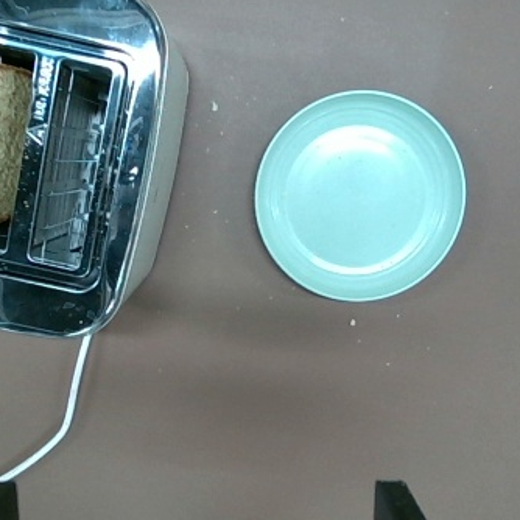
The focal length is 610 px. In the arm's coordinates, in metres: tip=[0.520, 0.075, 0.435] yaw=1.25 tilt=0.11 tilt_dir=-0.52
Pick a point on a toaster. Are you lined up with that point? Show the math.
Toaster: at (125, 196)
Spot straight below the gripper: (236, 241)
Error right in the image: about -0.070 m
Error up in the image: about 0.060 m
Image right, in the arm's axes = (cos(yaw), sin(yaw)) = (cos(1.25), sin(1.25)) = (0.315, 0.949)
Image up, in the arm's axes = (-sin(yaw), cos(yaw)) = (-0.949, 0.315)
Move = error right * image right + error up * image up = -0.070 * (0.315, 0.949) + 0.060 * (-0.949, 0.315) = (-0.079, -0.048) m
New position = tip + move = (0.520, 0.075) + (-0.079, -0.048) = (0.441, 0.027) m
Distance to move = sqrt((-0.079)^2 + (-0.048)^2) = 0.092 m
Lined up (within 0.02 m)? 0.092 >= 0.02, so no
